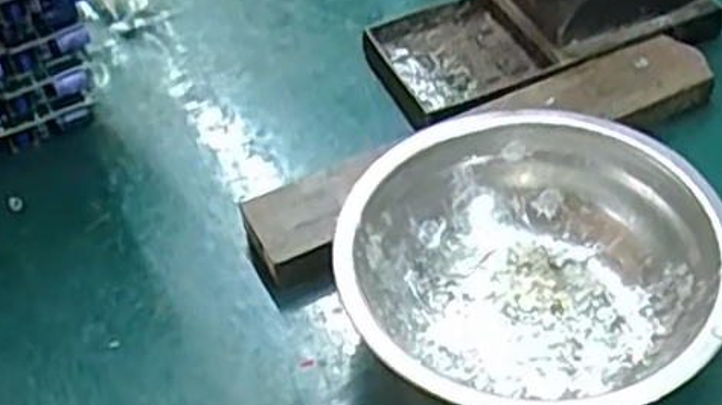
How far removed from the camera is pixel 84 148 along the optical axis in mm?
427

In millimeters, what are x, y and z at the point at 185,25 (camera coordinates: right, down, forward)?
(-87, -88, 482)

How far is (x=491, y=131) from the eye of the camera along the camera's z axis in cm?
36.1

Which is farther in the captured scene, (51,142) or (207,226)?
(51,142)

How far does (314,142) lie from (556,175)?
0.11 m

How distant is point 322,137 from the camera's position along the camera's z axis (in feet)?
1.36

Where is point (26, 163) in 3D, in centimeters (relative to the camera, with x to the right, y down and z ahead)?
(-14.4, -1.7, 42.1)

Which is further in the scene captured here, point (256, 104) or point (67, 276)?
point (256, 104)

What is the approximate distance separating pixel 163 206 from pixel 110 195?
0.02 metres

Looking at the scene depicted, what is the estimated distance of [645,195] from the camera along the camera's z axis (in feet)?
1.13

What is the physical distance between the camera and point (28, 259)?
1.233ft

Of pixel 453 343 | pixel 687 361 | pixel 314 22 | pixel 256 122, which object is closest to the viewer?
pixel 687 361

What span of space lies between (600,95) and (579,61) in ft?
0.08

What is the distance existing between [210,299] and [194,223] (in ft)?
0.13

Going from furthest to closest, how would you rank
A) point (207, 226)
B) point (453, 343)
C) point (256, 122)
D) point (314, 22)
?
point (314, 22) → point (256, 122) → point (207, 226) → point (453, 343)

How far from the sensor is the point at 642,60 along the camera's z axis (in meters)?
0.41

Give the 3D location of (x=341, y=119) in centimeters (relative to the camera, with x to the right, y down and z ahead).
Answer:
(-0.8, -3.6, 42.3)

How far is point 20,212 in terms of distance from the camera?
396 millimetres

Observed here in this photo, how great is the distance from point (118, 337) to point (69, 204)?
0.236ft

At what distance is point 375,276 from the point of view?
33.3cm

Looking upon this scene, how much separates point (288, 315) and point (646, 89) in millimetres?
173

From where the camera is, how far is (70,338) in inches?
13.82

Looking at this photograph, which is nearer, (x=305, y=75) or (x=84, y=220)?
(x=84, y=220)
